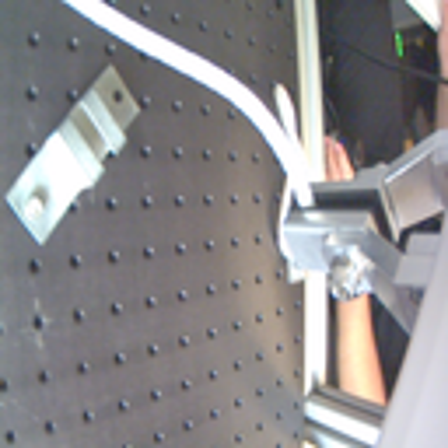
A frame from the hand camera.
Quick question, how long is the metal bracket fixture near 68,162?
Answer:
8.5 cm
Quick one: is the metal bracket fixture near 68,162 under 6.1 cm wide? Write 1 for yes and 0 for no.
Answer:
1
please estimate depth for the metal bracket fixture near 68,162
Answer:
18.5 cm
